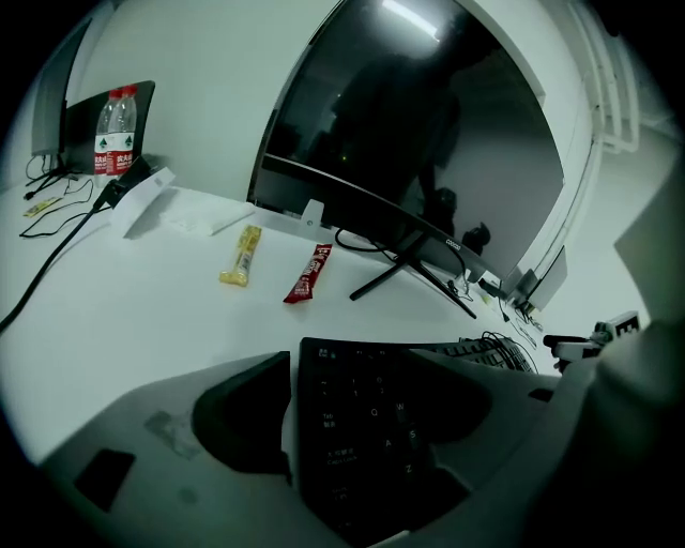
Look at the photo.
Please estimate how far pixel x=218, y=339 lies from pixel x=212, y=261. Report lengths in mm. Answer: 93 mm
Can you tell me which is farther away, pixel x=256, y=178 or pixel x=212, y=261? Answer: pixel x=256, y=178
Estimate how far from the lens pixel x=279, y=227 is. Report lengths in mm. Answer: 270 mm
Depth ordering question: pixel x=247, y=168 in front of pixel x=451, y=152 relative to the camera? Answer yes or no. Answer: no
Which has the larger distance to the camera, pixel x=310, y=187 or pixel x=218, y=339? Answer: pixel x=310, y=187
Can you estimate how far pixel x=279, y=227 is from pixel x=451, y=152? Report lengths in mm. Answer: 285 mm
